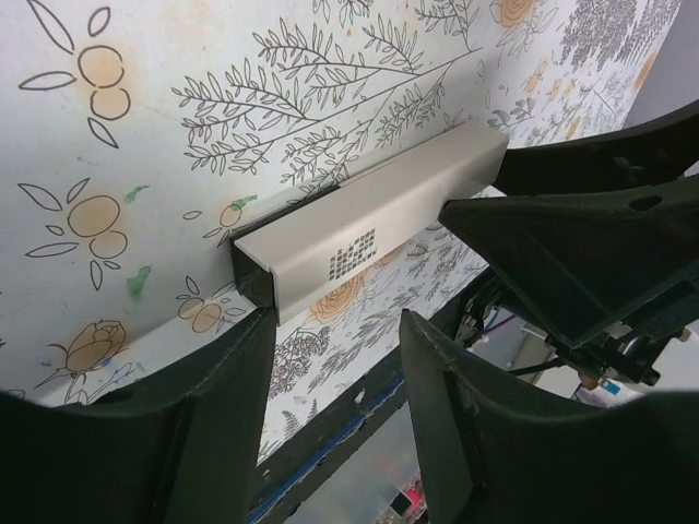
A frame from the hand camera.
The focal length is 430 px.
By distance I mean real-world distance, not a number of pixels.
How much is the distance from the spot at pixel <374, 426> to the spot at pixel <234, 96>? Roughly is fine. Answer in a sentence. In the real scene, the spot at pixel <374, 426> and the spot at pixel <234, 96> are separated by 34 centimeters, point to point.
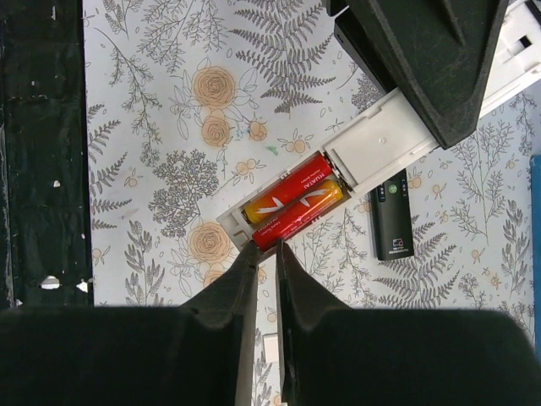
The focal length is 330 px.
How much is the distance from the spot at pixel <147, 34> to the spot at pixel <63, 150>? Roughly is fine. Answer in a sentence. In the real scene, the spot at pixel <147, 34> and the spot at pixel <63, 150> are separated by 13 centimeters, point to point.
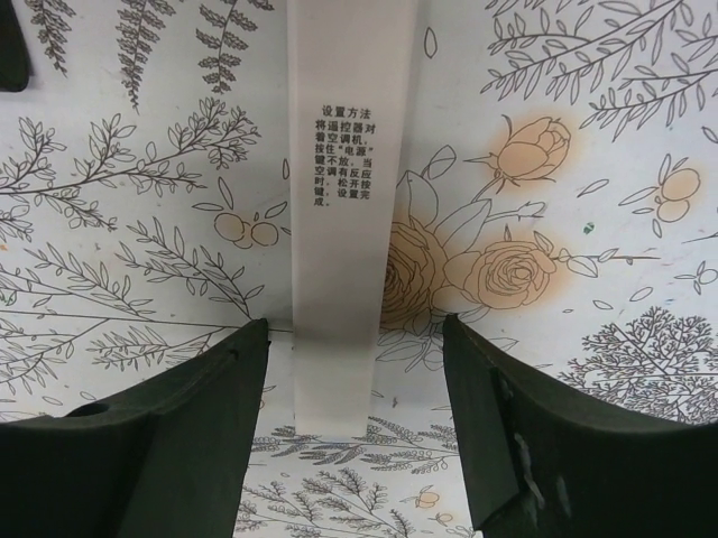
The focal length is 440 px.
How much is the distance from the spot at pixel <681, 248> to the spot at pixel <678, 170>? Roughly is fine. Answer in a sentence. In the real scene, the spot at pixel <681, 248> and the spot at pixel <678, 170> are separated by 3 centimeters, point to point.
